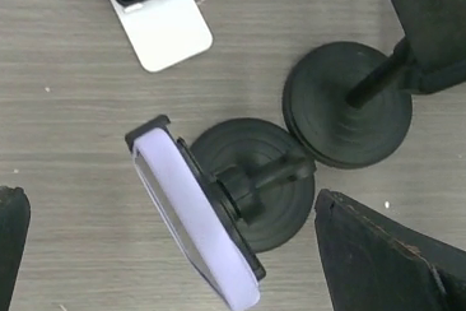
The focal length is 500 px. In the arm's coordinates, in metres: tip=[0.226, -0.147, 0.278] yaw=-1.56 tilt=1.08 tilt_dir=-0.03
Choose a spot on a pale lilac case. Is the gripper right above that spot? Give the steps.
Pale lilac case: pixel (195, 235)
Going straight down, the gripper lands at: (163, 212)
Offset right in the picture ~ 0.011 m
Offset up in the picture ~ -0.008 m
Picture right, in the arm's axes = (cos(yaw), sin(yaw)) = (cos(-1.56), sin(-1.56)) = (0.011, -1.000)
Picture up, in the arm's axes = (-sin(yaw), cos(yaw)) = (1.000, 0.011)
Move = offset right * picture right + offset up * picture up = 0.011 * (0.011, -1.000) + (-0.008) * (1.000, 0.011) = (-0.008, -0.011) m
New position = tip + move = (0.226, -0.147) + (-0.008, -0.011) = (0.218, -0.158) m
Length of the move = sqrt((-0.008)**2 + (-0.011)**2) = 0.014 m
Lined up (within 0.02 m)? 0.014 < 0.02, so yes
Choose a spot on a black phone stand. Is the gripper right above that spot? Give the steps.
Black phone stand: pixel (262, 184)
Going straight down, the gripper lands at: (163, 212)
Offset right in the picture ~ 0.052 m
Offset up in the picture ~ 0.017 m
Picture right, in the arm's axes = (cos(yaw), sin(yaw)) = (cos(-1.56), sin(-1.56)) = (0.011, -1.000)
Picture up, in the arm's axes = (-sin(yaw), cos(yaw)) = (1.000, 0.011)
Move = offset right * picture right + offset up * picture up = 0.052 * (0.011, -1.000) + 0.017 * (1.000, 0.011) = (0.018, -0.052) m
New position = tip + move = (0.226, -0.147) + (0.018, -0.052) = (0.244, -0.199) m
Length of the move = sqrt(0.018**2 + (-0.052)**2) = 0.055 m
Lined up (within 0.02 m)? 0.055 >= 0.02, so no
